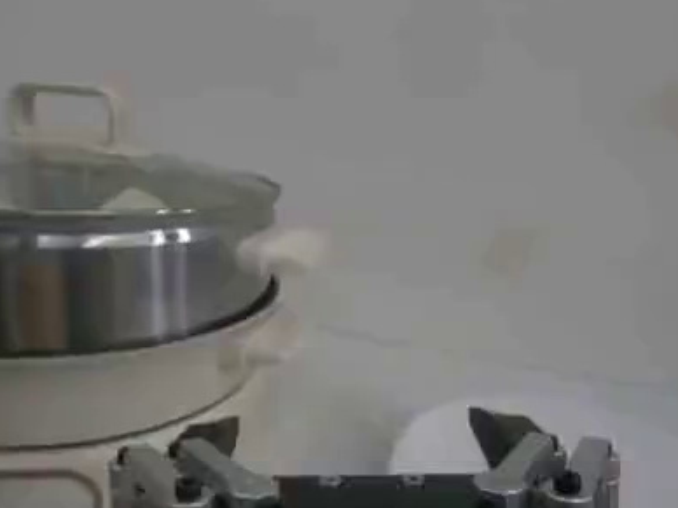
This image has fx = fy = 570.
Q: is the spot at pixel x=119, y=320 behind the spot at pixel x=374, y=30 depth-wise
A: no
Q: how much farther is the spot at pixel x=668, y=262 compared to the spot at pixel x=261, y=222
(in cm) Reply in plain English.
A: In this image, the spot at pixel x=668, y=262 is behind the spot at pixel x=261, y=222 by roughly 28.9 centimeters.
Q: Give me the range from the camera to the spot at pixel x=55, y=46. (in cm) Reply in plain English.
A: The camera is separated from the spot at pixel x=55, y=46 by 76.1 centimeters.
